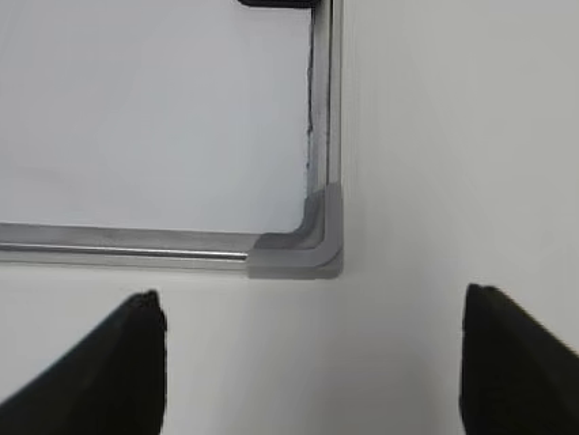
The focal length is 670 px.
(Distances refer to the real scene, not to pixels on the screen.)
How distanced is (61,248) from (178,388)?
0.088 metres

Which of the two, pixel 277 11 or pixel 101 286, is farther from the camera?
pixel 277 11

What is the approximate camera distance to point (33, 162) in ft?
1.149

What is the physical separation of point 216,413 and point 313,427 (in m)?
0.043

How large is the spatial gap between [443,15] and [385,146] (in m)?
0.103

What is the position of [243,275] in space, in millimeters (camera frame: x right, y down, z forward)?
(-22, 28, 328)

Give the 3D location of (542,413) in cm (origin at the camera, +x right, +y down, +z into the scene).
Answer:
(3.3, 2.5, 8.6)

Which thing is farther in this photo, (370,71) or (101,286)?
(370,71)

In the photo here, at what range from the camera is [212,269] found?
0.330 m

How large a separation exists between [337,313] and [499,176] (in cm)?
11.7

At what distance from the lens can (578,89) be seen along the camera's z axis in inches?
14.85

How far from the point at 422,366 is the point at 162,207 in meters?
0.148

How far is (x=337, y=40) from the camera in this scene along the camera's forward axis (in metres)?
0.388

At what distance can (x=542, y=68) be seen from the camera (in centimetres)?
38.4

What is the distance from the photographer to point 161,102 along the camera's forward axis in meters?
0.367

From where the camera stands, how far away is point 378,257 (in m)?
0.332

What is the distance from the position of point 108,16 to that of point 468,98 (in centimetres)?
21.5

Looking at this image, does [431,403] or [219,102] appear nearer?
[431,403]

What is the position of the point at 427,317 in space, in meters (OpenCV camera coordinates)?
(0.066, 0.048, 0.318)

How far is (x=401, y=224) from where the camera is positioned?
0.340m

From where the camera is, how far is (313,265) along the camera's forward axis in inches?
12.46
